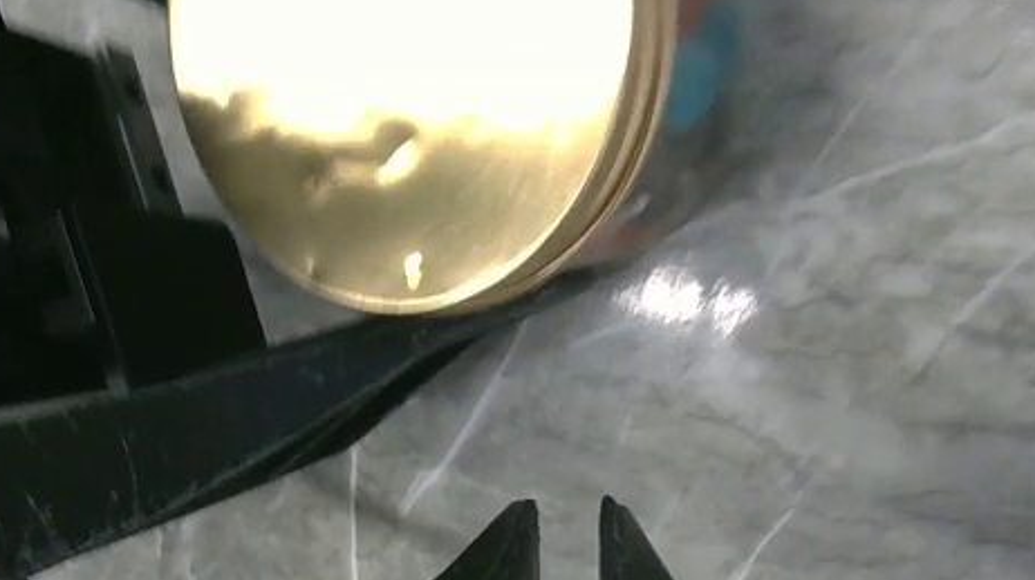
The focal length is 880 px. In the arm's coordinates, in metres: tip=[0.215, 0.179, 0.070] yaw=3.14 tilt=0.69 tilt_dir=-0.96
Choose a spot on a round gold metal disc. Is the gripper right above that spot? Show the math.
Round gold metal disc: at (404, 54)
Where the gripper would land: (691, 418)
Offset right in the image: about -0.021 m
Offset up in the image: about 0.074 m
Image right, in the arm's axes = (cos(yaw), sin(yaw)) = (cos(3.14), sin(3.14)) = (-1.000, 0.002)
Image up, in the arm's axes = (-sin(yaw), cos(yaw)) = (-0.002, -1.000)
Move = offset right * image right + offset up * image up = -0.021 * (-1.000, 0.002) + 0.074 * (-0.002, -1.000) = (0.021, -0.074) m
New position = tip + move = (0.215, 0.179) + (0.021, -0.074) = (0.236, 0.105) m
Length of the move = sqrt(0.021^2 + (-0.074)^2) = 0.077 m
Lined up (within 0.02 m)? 0.077 >= 0.02, so no
